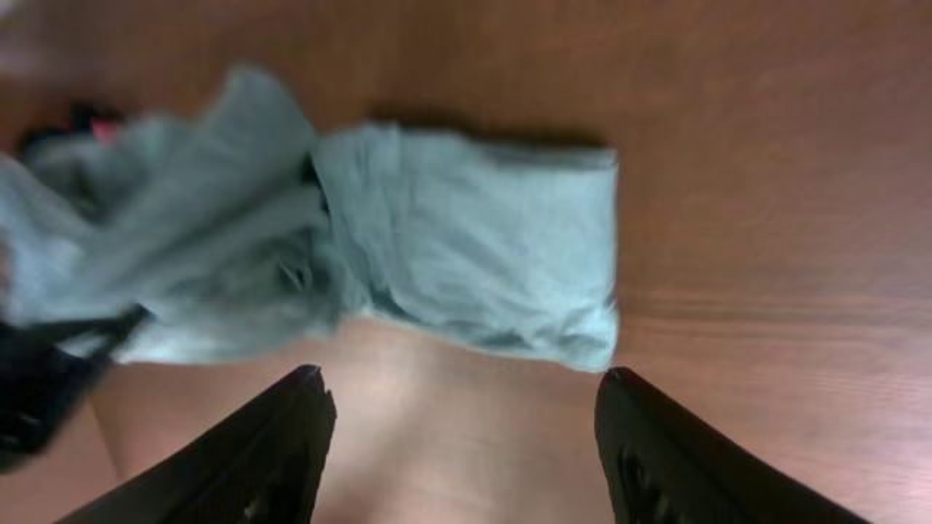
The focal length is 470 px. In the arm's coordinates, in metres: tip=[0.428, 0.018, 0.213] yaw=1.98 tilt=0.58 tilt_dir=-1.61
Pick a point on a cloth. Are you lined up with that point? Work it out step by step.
Cloth: pixel (452, 237)
Going straight down, the gripper lands at: (652, 260)
Gap right in the image ≈ -0.118 m
Gap up in the image ≈ 0.009 m
Image right, in the arm's axes = (cos(yaw), sin(yaw)) = (cos(1.98), sin(1.98)) = (-0.398, 0.917)
Image up, in the arm's axes = (-sin(yaw), cos(yaw)) = (-0.917, -0.398)
Move = gap right · image right + gap up · image up = -0.118 · (-0.398, 0.917) + 0.009 · (-0.917, -0.398) = (0.039, -0.112) m
Goal = tip + move = (0.428, 0.018) + (0.039, -0.112) = (0.467, -0.094) m
Length of the move = √(0.039² + (-0.112)²) = 0.119 m
Lined up (within 0.02 m)? 0.119 ≥ 0.02, so no
